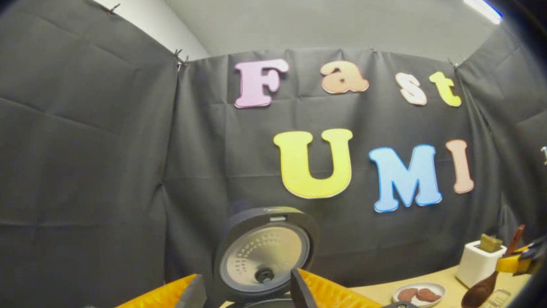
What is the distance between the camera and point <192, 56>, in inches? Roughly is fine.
Roughly 92 in.
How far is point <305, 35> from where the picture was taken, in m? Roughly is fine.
Roughly 2.42 m.
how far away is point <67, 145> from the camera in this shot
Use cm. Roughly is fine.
Roughly 45 cm.
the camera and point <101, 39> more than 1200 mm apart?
No.
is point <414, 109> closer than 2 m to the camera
Yes.
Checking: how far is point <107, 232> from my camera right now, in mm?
Roughly 543 mm.
